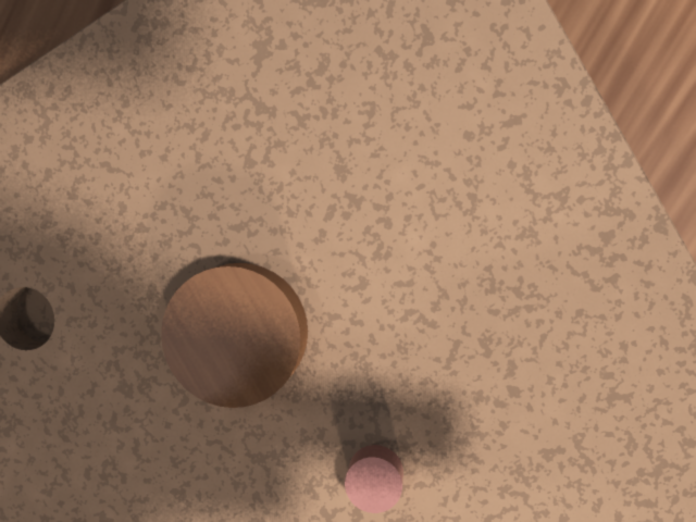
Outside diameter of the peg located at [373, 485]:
14mm
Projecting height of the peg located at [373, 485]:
8mm
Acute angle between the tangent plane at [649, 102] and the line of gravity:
90 degrees
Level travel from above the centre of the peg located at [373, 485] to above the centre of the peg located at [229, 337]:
49mm
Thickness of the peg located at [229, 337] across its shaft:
34mm
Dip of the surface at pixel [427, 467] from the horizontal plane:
0 degrees
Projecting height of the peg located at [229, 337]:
10mm
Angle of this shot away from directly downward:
8 degrees
